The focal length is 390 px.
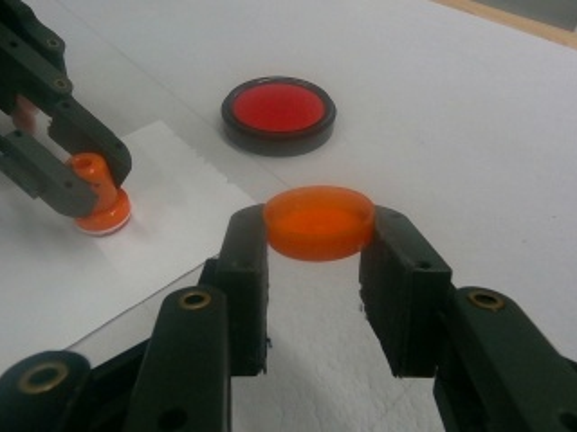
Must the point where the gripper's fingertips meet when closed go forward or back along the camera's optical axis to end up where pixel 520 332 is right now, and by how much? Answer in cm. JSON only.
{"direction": "back", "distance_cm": 5.0}

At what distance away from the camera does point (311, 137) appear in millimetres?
218

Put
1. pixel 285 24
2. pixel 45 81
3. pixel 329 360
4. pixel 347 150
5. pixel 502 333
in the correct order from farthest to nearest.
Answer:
pixel 285 24 > pixel 347 150 > pixel 45 81 > pixel 329 360 > pixel 502 333

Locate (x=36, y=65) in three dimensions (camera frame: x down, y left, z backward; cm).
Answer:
(-6.6, 11.0, -16.7)

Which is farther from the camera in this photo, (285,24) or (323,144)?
(285,24)

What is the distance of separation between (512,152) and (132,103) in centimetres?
23.9

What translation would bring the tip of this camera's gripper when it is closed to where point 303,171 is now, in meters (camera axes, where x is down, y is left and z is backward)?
(-0.033, -0.002, -0.101)

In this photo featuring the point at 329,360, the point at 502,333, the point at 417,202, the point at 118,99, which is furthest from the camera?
the point at 118,99

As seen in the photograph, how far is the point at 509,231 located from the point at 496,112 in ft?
0.36

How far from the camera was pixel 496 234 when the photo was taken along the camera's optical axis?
0.19m

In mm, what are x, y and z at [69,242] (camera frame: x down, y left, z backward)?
(12, 100, -175)

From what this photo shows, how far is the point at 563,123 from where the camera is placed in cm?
25.6

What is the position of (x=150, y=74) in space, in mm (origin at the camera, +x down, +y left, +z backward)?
(-103, 100, -280)

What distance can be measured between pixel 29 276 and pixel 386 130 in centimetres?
20.4

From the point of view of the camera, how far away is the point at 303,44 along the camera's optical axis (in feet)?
1.06

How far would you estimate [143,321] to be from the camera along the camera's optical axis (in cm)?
15.1

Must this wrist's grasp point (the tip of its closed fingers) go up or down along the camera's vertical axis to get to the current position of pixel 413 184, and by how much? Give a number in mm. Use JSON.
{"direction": "up", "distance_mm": 25}

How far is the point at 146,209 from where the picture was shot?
0.627 feet

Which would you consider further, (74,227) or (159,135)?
(159,135)

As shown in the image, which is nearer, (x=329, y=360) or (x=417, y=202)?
(x=329, y=360)

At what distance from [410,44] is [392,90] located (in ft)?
0.27

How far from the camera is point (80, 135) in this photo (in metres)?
0.17

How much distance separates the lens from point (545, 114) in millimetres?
263

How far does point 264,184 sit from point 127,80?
0.15 meters

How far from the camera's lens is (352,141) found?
0.768ft

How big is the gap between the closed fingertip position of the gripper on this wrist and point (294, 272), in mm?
59

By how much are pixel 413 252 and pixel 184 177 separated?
0.15 m
